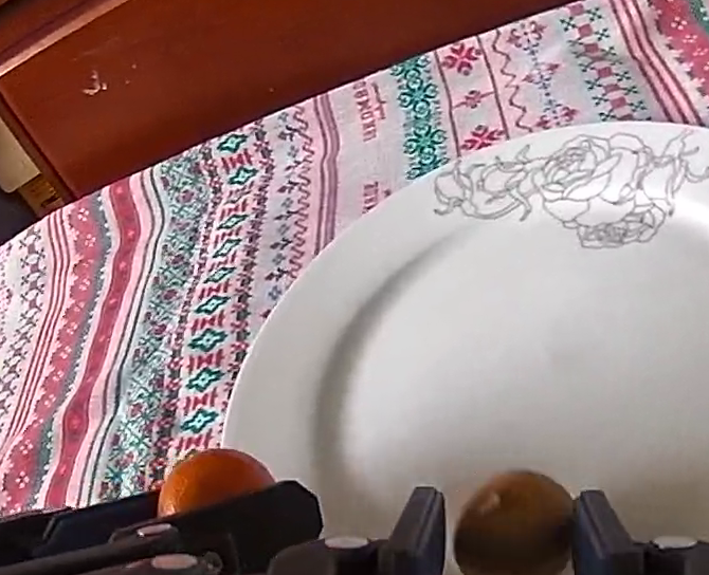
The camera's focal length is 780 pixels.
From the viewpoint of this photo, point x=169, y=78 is 399 millimetres away.
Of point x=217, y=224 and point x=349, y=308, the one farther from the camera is point x=217, y=224.
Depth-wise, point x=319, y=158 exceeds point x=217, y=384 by 75 millimetres.
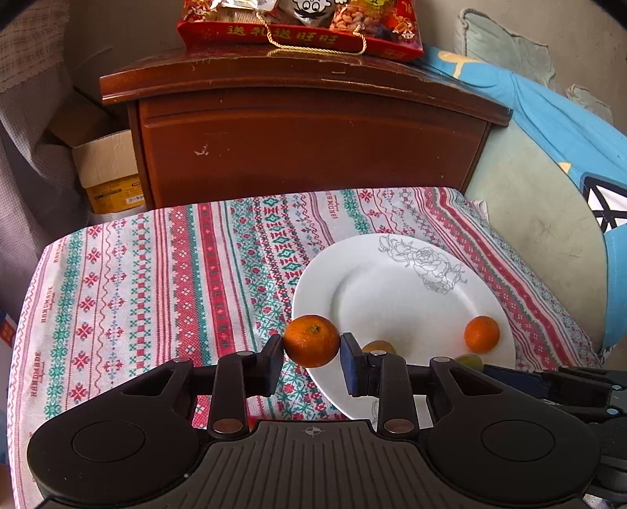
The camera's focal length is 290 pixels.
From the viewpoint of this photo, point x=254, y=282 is 250 millimetres away.
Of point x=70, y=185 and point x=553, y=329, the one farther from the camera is point x=70, y=185.
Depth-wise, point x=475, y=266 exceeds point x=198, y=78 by 107 millimetres.
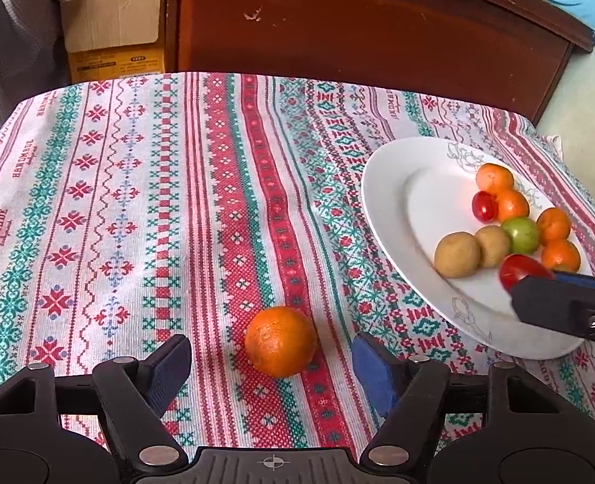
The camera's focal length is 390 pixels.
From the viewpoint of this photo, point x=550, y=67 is 374 millimetres away.
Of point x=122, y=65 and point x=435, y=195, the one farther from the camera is point x=122, y=65.
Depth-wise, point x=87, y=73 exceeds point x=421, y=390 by 337 millimetres.
